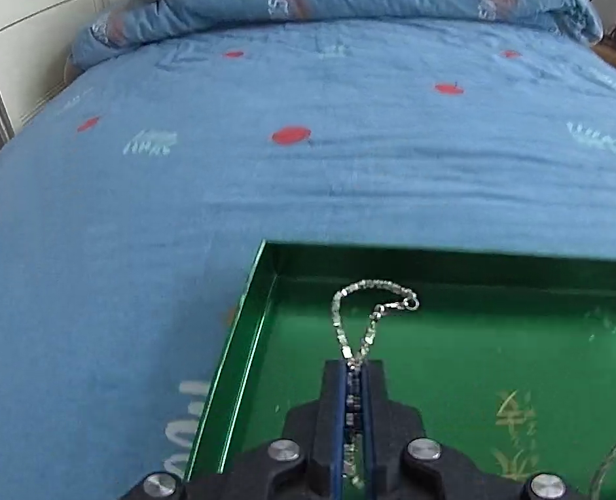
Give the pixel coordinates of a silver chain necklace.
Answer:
(370, 312)

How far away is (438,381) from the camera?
20.1cm

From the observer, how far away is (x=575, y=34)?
85.6cm

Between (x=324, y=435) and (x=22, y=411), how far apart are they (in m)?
0.253

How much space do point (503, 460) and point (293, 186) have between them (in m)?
0.269

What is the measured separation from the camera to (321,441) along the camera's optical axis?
0.075m

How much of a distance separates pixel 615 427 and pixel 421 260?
156 mm

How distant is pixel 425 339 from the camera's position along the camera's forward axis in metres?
0.221

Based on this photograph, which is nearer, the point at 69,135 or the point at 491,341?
the point at 491,341

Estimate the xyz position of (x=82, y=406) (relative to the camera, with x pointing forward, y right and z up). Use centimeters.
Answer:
(21.1, -14.5, -9.5)

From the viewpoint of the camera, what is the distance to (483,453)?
0.166 metres

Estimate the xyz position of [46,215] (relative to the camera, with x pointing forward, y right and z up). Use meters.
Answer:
(0.383, -0.296, 0.041)

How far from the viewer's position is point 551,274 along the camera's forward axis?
22.2cm

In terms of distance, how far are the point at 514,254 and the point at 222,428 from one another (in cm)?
19.2

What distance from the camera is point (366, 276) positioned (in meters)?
0.251

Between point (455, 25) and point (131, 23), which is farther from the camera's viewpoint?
point (131, 23)

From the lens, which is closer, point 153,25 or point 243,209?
point 243,209

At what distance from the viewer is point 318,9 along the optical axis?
882mm
